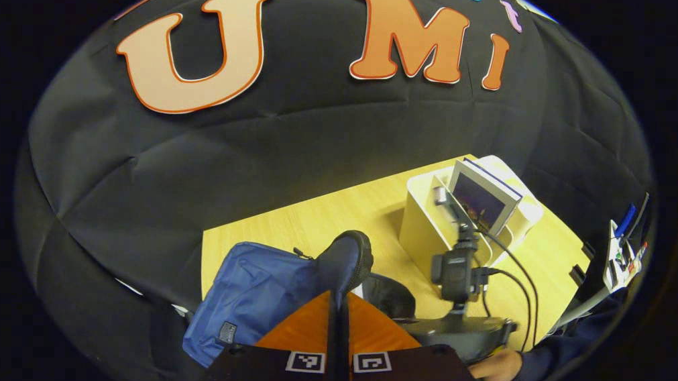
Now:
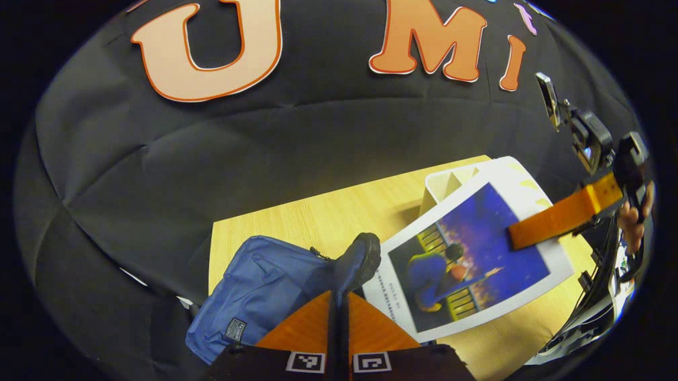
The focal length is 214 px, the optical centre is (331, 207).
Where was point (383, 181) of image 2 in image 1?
[368, 184]
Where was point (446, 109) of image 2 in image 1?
[429, 111]
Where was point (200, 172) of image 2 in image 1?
[188, 181]
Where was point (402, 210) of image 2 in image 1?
[388, 213]
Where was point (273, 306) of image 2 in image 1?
[261, 308]
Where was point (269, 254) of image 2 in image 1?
[255, 258]
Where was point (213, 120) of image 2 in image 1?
[198, 131]
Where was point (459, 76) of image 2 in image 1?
[441, 77]
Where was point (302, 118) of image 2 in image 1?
[285, 126]
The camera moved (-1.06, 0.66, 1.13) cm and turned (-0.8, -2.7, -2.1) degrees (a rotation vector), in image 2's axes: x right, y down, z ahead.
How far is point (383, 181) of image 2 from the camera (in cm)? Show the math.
Match in image 1: (368, 184)
Lens distortion: small
Without the rotation = (368, 184) rotated by (0.8, 2.7, 2.1) degrees = (379, 182)
Shift in x = 379 - 383 = -4 px, too small to triangulate
Depth by eye ≈ 67.8 cm
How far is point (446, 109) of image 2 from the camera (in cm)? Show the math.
Match in image 1: (429, 111)
Lens distortion: too large to triangulate
Depth by eye ≈ 49.7 cm
